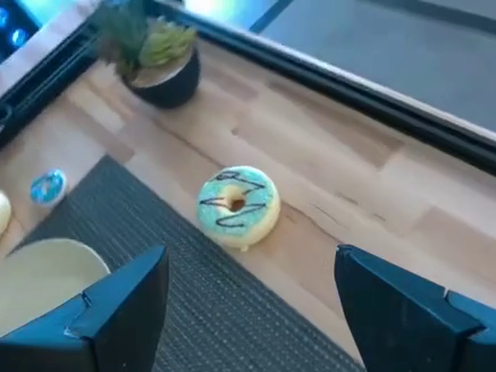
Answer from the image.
[request] To reach the cream plate located at <41, 276>, which way would the small blue-topped donut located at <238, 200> need to slide across the image, right or left?
[reply] left
[request] In the image, should the cream plate located at <41, 276> move up or down to reach the small blue-topped donut?
[reply] up
[request] if the fingers only open to 20 centimetres, is the small blue-topped donut narrow enough for them?
[reply] yes
